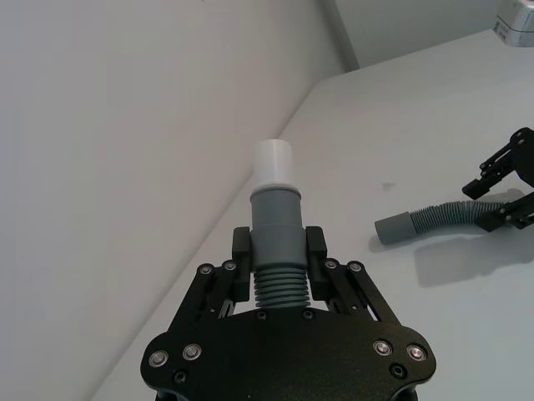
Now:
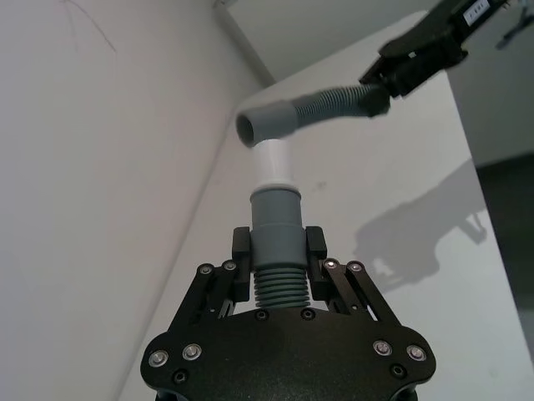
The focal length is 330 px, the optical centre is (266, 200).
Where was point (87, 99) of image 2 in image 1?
[163, 43]
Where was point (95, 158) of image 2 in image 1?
[158, 104]
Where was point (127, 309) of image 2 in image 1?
[154, 264]
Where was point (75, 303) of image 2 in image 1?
[106, 245]
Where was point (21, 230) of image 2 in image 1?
[70, 158]
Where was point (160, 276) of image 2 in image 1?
[195, 240]
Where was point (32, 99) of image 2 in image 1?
[110, 31]
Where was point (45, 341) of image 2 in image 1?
[70, 273]
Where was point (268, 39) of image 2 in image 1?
[363, 20]
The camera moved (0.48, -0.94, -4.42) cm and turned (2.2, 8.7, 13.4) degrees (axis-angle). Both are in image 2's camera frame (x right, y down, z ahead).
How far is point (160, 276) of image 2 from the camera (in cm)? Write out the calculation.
In image 1: (195, 240)
Lens distortion: small
Corrected for the turn = (195, 240) rotated by (-2.2, -8.7, -13.4) degrees = (154, 277)
Shift in x = 154 - 160 = -6 px, too small to triangulate
Depth by eye ≈ 54.0 cm
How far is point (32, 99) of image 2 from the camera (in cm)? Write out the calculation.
In image 1: (110, 31)
Lens distortion: small
Corrected for the turn = (110, 31) rotated by (-2.2, -8.7, -13.4) degrees = (9, 81)
Shift in x = 9 - 32 = -23 px
Pixels from centre = 9 - 266 = -257 px
Depth = (focal length × move right - pixels from centre × move ahead) / shift = (330 × 0.48 - (-257) × (-4.42)) / (-23) = (158.4 - 1135.94) / (-23) = -977.54 / (-23) = 42.5 cm
